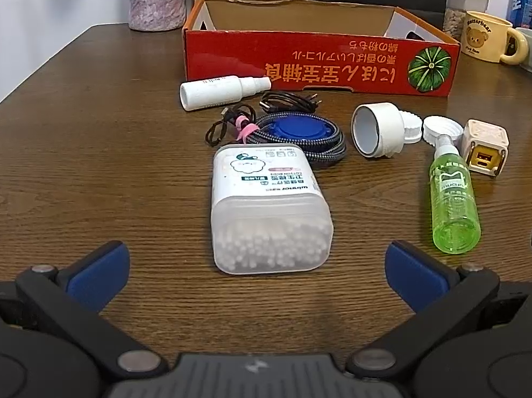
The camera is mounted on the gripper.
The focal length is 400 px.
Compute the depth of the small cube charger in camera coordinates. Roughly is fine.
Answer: 307 mm
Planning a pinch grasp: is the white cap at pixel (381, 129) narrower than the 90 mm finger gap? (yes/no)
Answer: Yes
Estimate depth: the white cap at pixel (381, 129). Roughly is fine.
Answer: 312 mm
